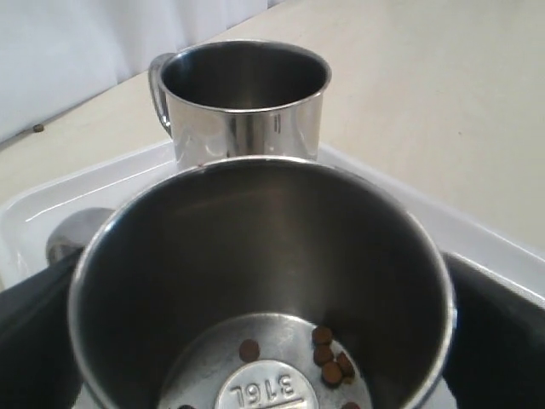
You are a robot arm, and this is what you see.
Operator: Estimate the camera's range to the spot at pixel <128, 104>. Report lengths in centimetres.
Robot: The spot at pixel <128, 104> sits about 37.4 centimetres away.
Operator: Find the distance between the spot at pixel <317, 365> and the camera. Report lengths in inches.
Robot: The depth is 4.9 inches.
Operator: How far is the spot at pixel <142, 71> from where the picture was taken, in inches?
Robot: About 17.4 inches.
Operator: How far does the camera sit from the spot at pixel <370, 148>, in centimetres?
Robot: Its depth is about 29.7 centimetres.
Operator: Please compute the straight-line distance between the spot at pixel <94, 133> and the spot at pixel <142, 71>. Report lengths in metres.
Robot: Looks like 0.136 metres.
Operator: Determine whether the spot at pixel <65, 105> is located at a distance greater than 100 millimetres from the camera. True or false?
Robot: true
